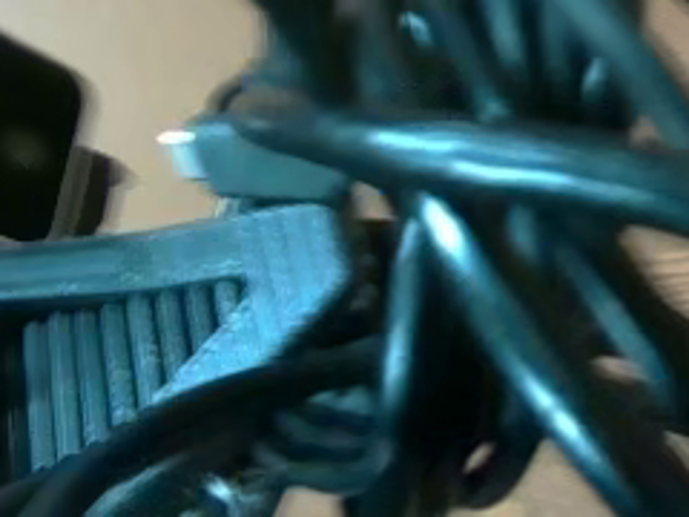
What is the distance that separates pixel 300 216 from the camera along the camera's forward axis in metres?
0.122

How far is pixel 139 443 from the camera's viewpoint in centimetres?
11.2

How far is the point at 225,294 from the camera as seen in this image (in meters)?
0.125

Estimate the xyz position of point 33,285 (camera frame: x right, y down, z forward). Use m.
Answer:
(-0.043, 0.004, 0.136)

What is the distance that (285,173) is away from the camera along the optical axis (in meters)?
0.122

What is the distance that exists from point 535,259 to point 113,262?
6.7 cm

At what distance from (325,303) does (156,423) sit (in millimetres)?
24

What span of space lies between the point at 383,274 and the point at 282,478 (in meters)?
0.029

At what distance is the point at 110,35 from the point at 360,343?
977 millimetres

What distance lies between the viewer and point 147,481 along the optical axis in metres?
0.114

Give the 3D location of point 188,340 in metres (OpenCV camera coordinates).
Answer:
(-0.020, 0.011, 0.127)

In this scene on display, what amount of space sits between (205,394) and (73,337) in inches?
1.21

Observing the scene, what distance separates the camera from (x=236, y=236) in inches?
4.91

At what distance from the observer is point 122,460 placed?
0.367 feet

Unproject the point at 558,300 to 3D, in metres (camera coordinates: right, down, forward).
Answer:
(0.021, 0.004, 0.089)

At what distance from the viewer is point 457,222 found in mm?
89

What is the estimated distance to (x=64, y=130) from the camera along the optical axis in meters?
0.199
